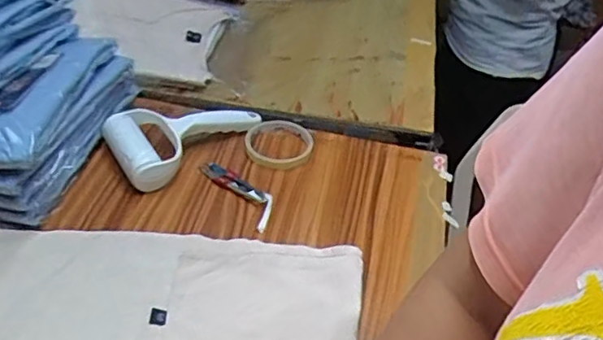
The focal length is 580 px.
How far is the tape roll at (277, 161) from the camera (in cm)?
74.7
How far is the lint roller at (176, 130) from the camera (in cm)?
72.3
